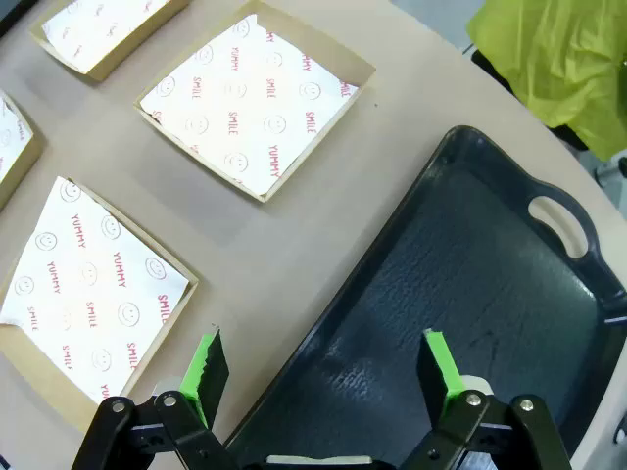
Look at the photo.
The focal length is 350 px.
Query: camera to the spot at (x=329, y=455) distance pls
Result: 22.8 cm
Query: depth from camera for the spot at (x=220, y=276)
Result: 24.7 cm
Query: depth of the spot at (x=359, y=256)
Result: 26.3 cm
